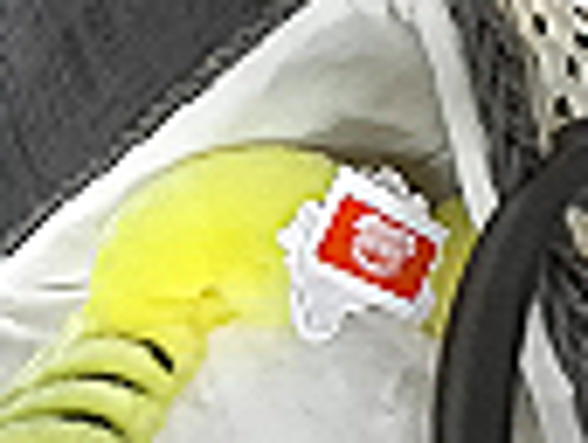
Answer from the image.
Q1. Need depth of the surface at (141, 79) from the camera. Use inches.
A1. Estimated at 24.9 inches.

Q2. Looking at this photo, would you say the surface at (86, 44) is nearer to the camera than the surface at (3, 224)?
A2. Yes

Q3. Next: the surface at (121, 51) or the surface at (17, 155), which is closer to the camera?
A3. Should be the surface at (121, 51).

